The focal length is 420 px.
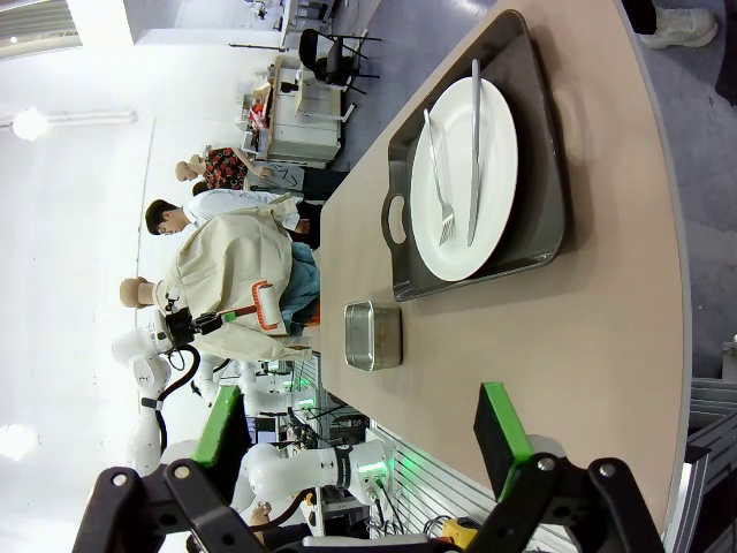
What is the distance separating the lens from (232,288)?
1.868m

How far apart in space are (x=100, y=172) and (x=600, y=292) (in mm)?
4517

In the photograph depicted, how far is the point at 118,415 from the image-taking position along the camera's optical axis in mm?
3530

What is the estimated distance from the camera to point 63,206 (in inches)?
133.92

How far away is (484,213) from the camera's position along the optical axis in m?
0.465

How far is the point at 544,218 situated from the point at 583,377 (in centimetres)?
15.8

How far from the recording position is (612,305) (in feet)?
1.000

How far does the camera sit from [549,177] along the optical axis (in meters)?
0.376

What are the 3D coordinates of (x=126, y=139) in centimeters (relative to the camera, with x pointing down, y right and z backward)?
(-148.9, -252.1, -364.7)

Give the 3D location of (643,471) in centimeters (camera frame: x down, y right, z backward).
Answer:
(14.7, 21.4, -25.3)

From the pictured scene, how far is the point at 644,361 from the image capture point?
0.269 metres

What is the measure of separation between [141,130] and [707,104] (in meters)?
4.546

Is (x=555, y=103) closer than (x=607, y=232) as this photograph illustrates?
No

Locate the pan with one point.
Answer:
(372,334)

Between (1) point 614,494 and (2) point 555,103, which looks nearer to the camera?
(1) point 614,494

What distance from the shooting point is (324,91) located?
12.868ft

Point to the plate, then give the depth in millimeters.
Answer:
[466,174], 498 millimeters

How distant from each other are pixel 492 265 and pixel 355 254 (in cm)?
55.5

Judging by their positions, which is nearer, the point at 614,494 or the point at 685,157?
the point at 614,494
